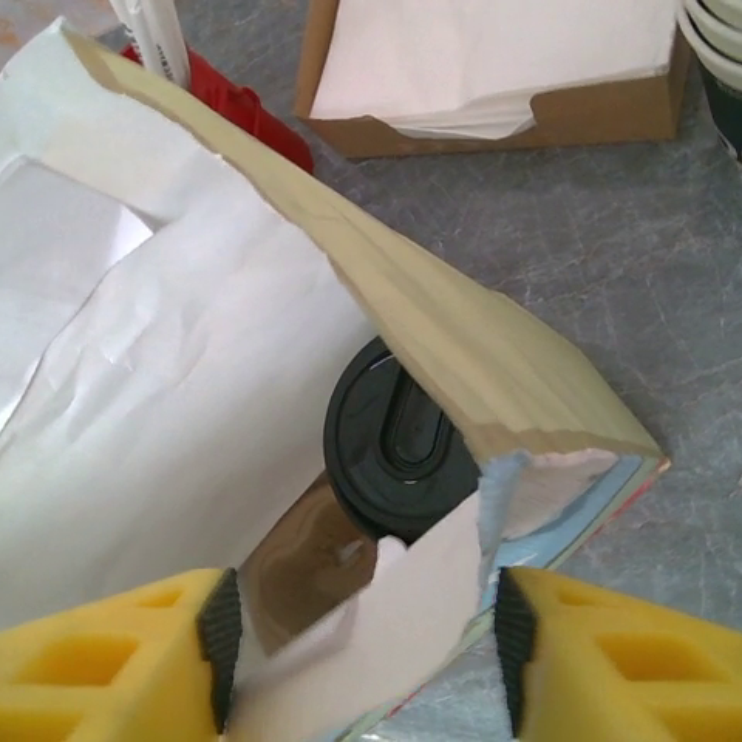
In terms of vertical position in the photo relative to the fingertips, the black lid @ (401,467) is further up.
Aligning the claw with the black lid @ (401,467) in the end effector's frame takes 1.2 cm right and 5.4 cm down.
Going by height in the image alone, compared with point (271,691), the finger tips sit higher.
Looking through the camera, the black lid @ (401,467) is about 21.6 cm away.
